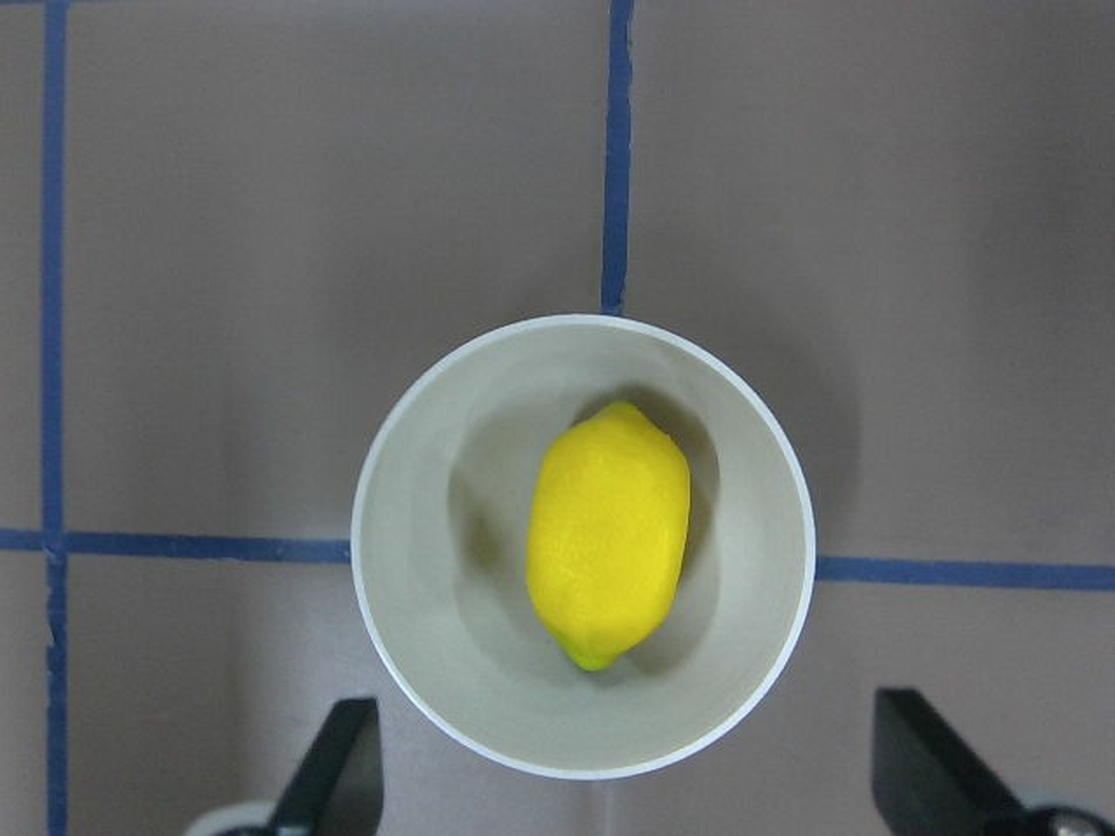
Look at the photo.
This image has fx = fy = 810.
Q: Could you tell me the width of the lemon at 610,514? Report lengths in centimetres. Round it.
A: Just about 5 centimetres.
Q: What does the bowl at 455,457 measure across? Report lengths in centimetres. Round it.
A: I'd say 15 centimetres.
Q: Quick one: depth of the lemon at 610,514? Report lengths in centimetres. Round it.
A: Estimated at 27 centimetres.
Q: What's the distance to the bowl at 455,457 from the camera position? Report lengths in centimetres. Round it.
A: Roughly 31 centimetres.
Q: how big is the lemon at 610,514 lengthwise
Report lengths in centimetres. Round it.
A: Around 10 centimetres, longest side.
